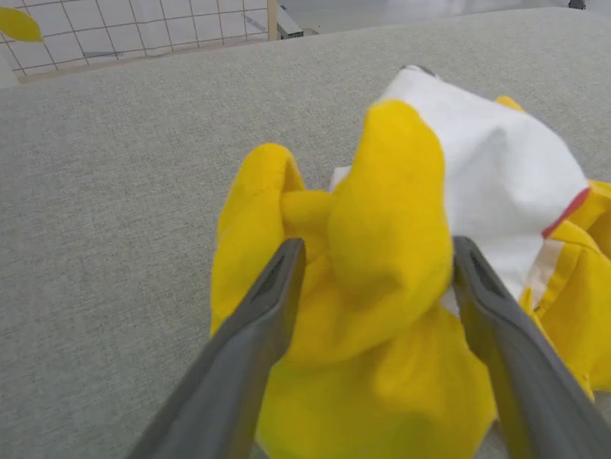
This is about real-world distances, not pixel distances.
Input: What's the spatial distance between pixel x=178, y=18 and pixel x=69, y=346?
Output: Around 0.705 m.
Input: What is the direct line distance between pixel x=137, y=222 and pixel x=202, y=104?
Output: Around 0.086 m.
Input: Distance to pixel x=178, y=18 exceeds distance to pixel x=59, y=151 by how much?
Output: Around 0.498 m.
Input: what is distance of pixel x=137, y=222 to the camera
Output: Around 0.170 m.
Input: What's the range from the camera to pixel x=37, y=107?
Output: Around 0.208 m.
